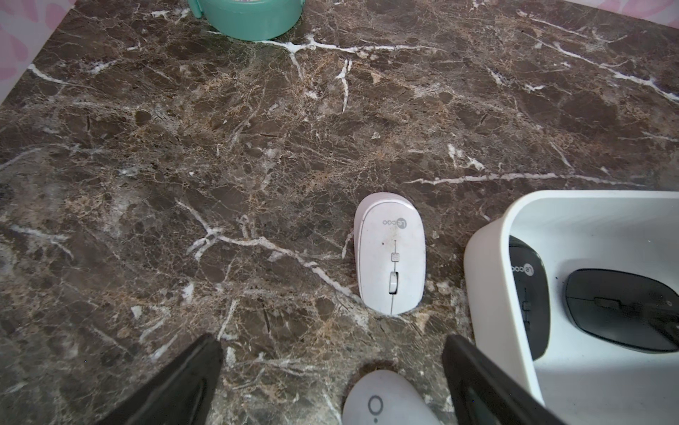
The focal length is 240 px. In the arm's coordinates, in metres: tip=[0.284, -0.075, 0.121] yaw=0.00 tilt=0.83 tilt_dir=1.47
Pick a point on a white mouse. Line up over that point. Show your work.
White mouse: at (390, 248)
Going straight down, the gripper lands at: (318, 325)
Gap right in the image: about 0.055 m
Gap up in the image: about 0.054 m
Image right, in the arm's axes = (cos(yaw), sin(yaw)) = (cos(0.00), sin(0.00)) = (1.000, 0.000)
Image up, in the arm's axes = (-sin(yaw), cos(yaw)) = (0.000, 1.000)
Move = gap right * image right + gap up * image up = 0.055 * (1.000, 0.000) + 0.054 * (0.000, 1.000) = (0.055, 0.054) m
Target = tip + move = (0.284, -0.075) + (0.055, 0.054) = (0.339, -0.021) m
Length of the move = sqrt(0.055^2 + 0.054^2) = 0.077 m
Lined up to begin with (within 0.02 m)? 0.077 >= 0.02, so no
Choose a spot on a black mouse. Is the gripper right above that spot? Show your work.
Black mouse: at (527, 263)
Going straight down, the gripper lands at: (318, 325)
Gap right in the image: about 0.164 m
Gap up in the image: about 0.043 m
Image right, in the arm's axes = (cos(yaw), sin(yaw)) = (cos(0.00), sin(0.00)) = (1.000, 0.000)
Image up, in the arm's axes = (-sin(yaw), cos(yaw)) = (0.000, 1.000)
Move = gap right * image right + gap up * image up = 0.164 * (1.000, 0.000) + 0.043 * (0.000, 1.000) = (0.164, 0.043) m
Target = tip + move = (0.284, -0.075) + (0.164, 0.043) = (0.448, -0.032) m
Length of the move = sqrt(0.164^2 + 0.043^2) = 0.170 m
Lined up (within 0.02 m)? 0.170 >= 0.02, so no
